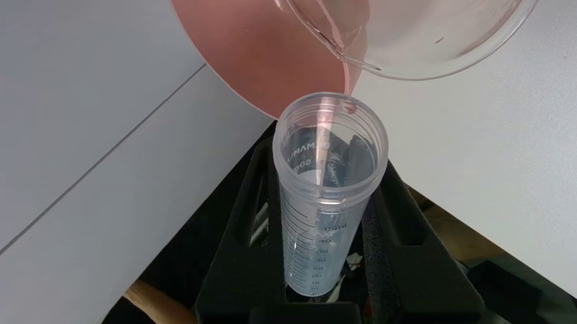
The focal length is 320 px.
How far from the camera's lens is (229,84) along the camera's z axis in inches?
10.91

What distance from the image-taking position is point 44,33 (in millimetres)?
236

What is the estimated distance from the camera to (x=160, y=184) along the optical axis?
1.686ft

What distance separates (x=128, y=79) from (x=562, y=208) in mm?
412

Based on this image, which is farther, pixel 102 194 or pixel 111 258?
pixel 111 258

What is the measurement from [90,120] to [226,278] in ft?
1.041

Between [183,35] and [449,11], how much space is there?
0.278m

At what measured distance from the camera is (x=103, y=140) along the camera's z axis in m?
0.353

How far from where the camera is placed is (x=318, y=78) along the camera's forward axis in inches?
10.35

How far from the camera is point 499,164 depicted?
0.866 ft

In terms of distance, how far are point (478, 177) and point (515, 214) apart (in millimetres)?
53

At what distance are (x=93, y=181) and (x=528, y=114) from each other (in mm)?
425

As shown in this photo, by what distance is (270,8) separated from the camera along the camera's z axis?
262 millimetres

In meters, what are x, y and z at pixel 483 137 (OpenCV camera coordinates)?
(0.154, -0.020, 0.253)

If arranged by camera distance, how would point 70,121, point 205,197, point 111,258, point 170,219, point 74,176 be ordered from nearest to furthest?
1. point 70,121
2. point 74,176
3. point 111,258
4. point 170,219
5. point 205,197

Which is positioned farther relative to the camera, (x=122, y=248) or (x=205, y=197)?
(x=205, y=197)

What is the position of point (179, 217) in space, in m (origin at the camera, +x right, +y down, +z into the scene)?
(-0.221, 0.113, 0.657)

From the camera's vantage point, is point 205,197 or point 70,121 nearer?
point 70,121

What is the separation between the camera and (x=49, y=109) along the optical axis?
0.277 meters

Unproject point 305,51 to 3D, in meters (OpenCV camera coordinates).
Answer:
(0.015, -0.093, 0.271)

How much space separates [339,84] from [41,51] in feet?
0.740

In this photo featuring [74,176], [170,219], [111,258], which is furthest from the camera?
[170,219]

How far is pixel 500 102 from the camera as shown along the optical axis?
220mm
